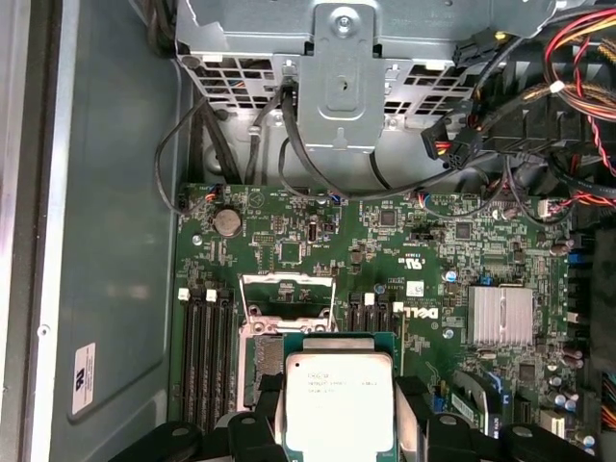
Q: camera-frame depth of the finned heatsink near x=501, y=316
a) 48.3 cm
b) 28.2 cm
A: b
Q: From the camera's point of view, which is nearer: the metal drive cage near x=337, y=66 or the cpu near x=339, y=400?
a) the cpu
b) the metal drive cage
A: a
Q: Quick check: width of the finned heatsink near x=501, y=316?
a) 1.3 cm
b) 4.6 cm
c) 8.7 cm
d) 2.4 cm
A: b
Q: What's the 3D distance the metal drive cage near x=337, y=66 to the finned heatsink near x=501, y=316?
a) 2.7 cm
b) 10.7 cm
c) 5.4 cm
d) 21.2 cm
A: d
